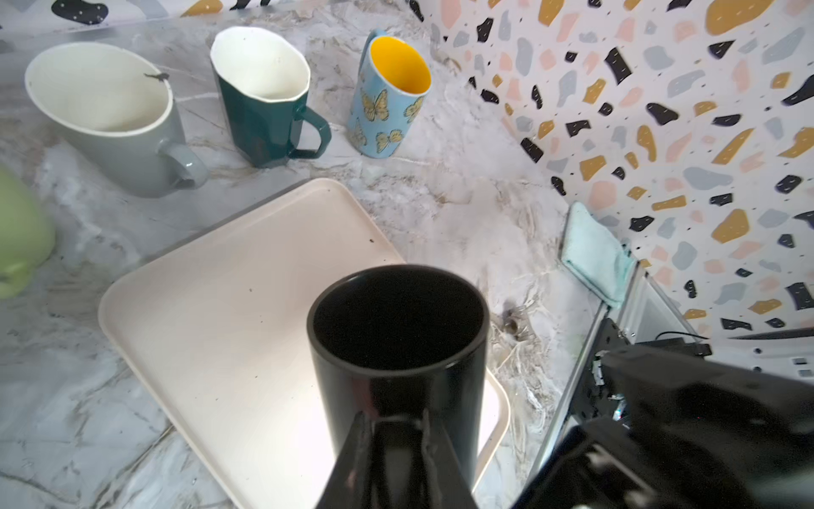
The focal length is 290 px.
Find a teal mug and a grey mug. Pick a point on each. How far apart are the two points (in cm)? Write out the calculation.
Teal mug: pixel (261, 68), depth ≈ 29.3 cm
Grey mug: pixel (100, 90), depth ≈ 23.3 cm
Offset across the image ≈ 11.6 cm
Depth offset = 29.3 − 23.3 = 6.0 cm
Distance = √(offset across the image² + depth offset²) = √(11.6² + 6.0²) = 13.1 cm
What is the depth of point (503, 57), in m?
0.603
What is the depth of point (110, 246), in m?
0.266
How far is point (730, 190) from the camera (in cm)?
50.3
